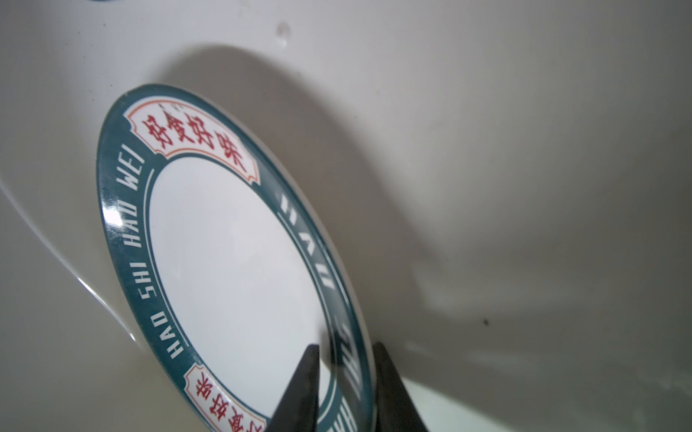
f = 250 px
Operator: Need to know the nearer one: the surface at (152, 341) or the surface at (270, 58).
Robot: the surface at (270, 58)
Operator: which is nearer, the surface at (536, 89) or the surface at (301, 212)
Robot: the surface at (536, 89)
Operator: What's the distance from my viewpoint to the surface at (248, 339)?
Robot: 12.4 cm
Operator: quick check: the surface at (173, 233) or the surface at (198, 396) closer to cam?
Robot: the surface at (173, 233)
